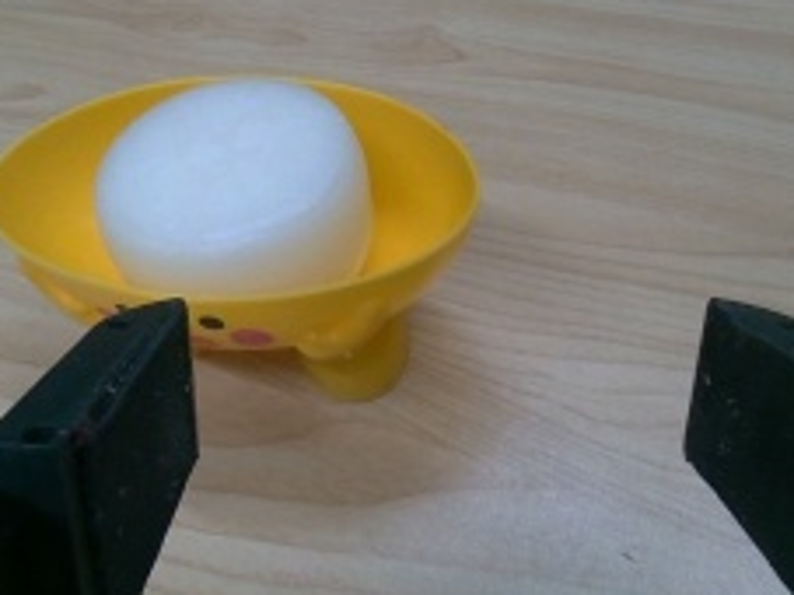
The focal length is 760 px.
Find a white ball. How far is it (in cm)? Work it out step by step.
Position in the image: (236, 190)
Opposite edges: (99, 189), (369, 189)
Size in pixels = 369 - 99 = 270 px
Physical size: about 6.3 cm
Distance = focal length * physical size / size in pixels = 760 * 6.3 / 270 = 17.7 cm
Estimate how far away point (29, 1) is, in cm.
36.2
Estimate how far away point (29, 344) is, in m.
0.23
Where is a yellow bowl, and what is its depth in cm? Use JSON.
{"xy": [337, 323], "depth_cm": 16.9}
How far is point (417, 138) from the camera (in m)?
0.19
